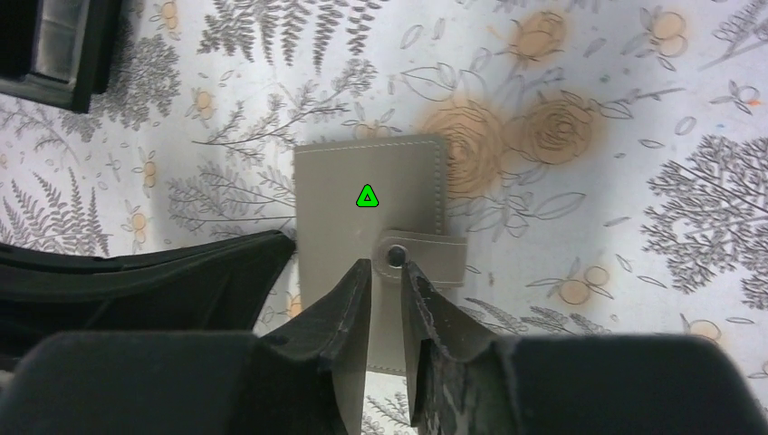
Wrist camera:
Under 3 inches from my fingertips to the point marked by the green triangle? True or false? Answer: true
